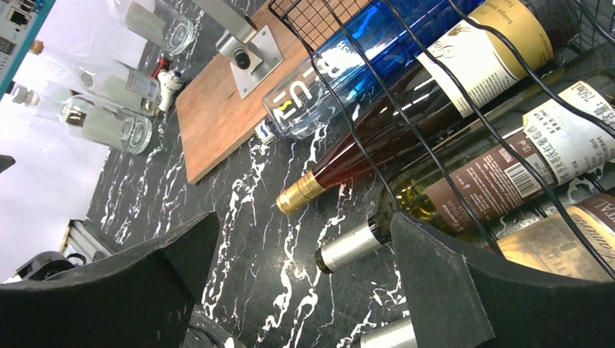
The wine bottle located at [537, 25], as compared with the gold cap located at [306, 188], is found further to the right in the image.
Looking at the image, the wine bottle located at [537, 25] is positioned relative to the gold cap located at [306, 188] in this vertical direction: up.
toward the wine bottle located at [537, 25], the camera-relative depth direction for the gold cap located at [306, 188]: closer
